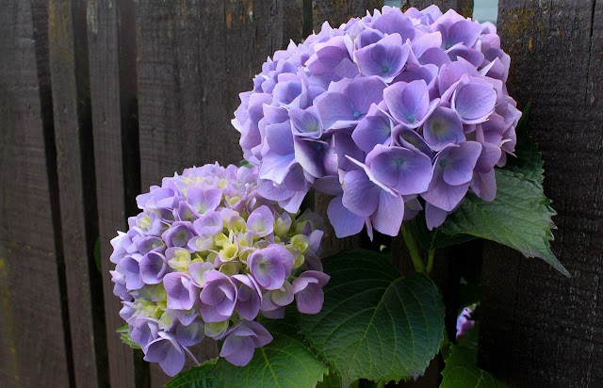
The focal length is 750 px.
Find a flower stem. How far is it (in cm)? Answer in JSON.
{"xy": [413, 249], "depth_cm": 54.3}
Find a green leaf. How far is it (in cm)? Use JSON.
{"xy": [375, 319], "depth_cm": 49.1}
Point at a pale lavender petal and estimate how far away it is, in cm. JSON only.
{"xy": [388, 214], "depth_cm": 41.6}
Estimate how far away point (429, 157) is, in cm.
40.5
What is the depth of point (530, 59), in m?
0.531
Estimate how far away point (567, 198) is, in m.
0.527
